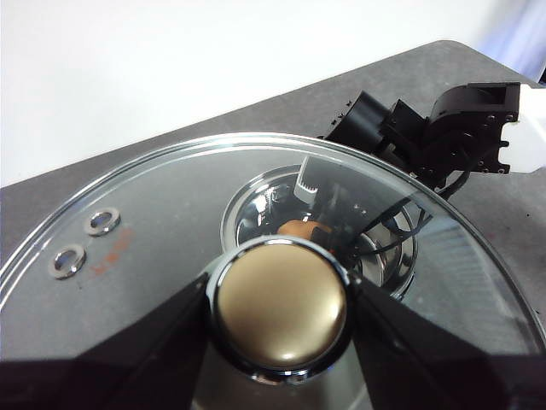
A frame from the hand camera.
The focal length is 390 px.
Prompt: From the camera's viewpoint, is the spot at pixel [274, 38] closer in than the lid seen at [171, 214]?
[A] No
[B] Yes
Response: A

Prompt: From the camera's viewpoint, is the spot at pixel [8, 330] closer in than the spot at pixel [270, 50]?
[A] No
[B] Yes
Response: B

Prompt: From the camera's viewpoint, is the spot at pixel [111, 383] closer in than the spot at pixel [139, 295]?
[A] Yes
[B] No
Response: A

Prompt: How much distance separates the camera from the spot at pixel [322, 349]?
[A] 17.4 centimetres
[B] 10.4 centimetres
[C] 3.7 centimetres
[D] 6.2 centimetres
Response: B

